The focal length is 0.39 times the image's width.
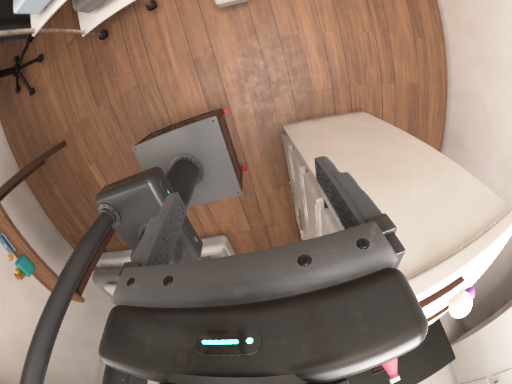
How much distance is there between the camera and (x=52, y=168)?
120.2 centimetres

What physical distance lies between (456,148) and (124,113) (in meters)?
2.68

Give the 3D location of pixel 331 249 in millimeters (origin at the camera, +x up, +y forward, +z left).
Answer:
(-19, 61, -25)

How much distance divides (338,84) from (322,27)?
1.254 ft

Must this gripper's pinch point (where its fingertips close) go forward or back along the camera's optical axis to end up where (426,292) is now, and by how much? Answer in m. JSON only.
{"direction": "forward", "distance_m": 0.076}

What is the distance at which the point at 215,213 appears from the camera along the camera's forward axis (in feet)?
5.12

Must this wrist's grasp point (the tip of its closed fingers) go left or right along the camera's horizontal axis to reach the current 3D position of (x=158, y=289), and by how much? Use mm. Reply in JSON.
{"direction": "left", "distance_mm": 29}

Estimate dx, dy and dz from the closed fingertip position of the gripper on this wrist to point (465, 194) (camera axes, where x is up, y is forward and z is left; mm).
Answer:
(-13, 204, -636)

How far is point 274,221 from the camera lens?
1.64 m

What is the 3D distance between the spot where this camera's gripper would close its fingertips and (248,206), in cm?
139.0

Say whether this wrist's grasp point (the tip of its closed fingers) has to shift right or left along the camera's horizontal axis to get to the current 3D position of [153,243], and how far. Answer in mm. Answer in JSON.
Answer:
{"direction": "left", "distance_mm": 54}

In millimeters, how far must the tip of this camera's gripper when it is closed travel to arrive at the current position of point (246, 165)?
1205

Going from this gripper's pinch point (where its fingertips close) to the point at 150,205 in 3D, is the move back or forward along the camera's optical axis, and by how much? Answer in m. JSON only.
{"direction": "forward", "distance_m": 0.339}

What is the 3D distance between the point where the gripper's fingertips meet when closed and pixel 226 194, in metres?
0.97

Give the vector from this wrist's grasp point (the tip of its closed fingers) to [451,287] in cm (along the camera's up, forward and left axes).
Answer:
(-19.4, 6.9, -39.4)

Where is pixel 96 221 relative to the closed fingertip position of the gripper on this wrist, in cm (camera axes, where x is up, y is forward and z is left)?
(-8.9, 28.2, 44.7)

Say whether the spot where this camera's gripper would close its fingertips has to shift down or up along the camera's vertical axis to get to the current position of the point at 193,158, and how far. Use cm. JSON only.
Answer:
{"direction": "up", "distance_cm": 16.5}

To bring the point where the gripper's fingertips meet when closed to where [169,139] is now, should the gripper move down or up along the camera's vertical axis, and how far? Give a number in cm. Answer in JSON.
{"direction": "up", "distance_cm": 25.8}

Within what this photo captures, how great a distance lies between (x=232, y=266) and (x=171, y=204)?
94mm

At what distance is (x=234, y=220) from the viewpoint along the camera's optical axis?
1.61m
